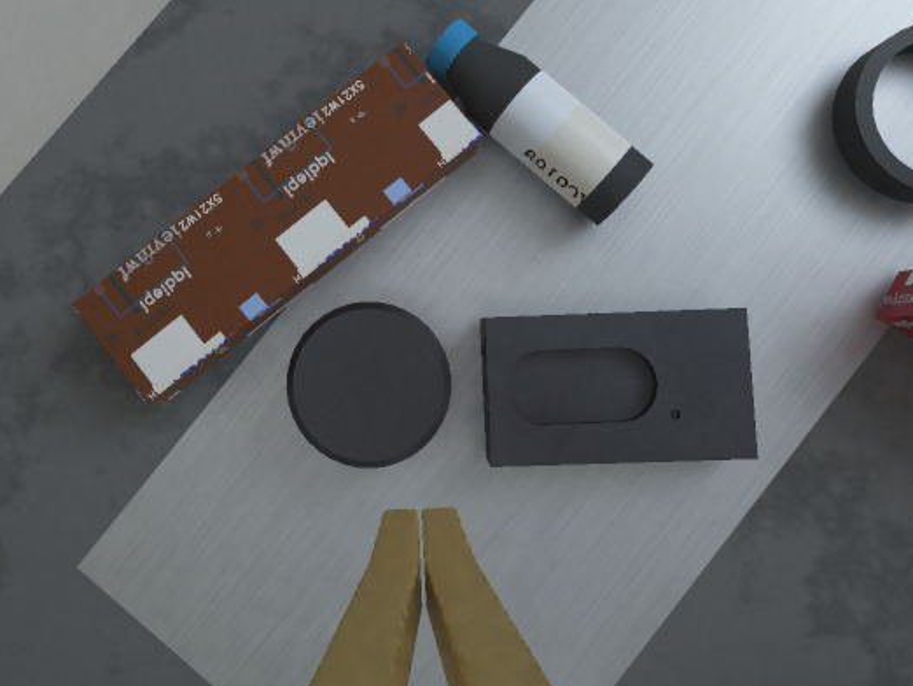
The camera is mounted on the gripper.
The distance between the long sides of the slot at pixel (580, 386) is 1.5 inches.
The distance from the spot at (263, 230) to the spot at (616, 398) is 7.9 inches.
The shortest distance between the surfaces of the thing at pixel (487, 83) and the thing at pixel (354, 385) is 3.9 inches.
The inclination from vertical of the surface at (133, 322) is 90°.
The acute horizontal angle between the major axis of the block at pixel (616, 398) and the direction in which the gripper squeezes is 0°.
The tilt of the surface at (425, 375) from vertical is 90°.
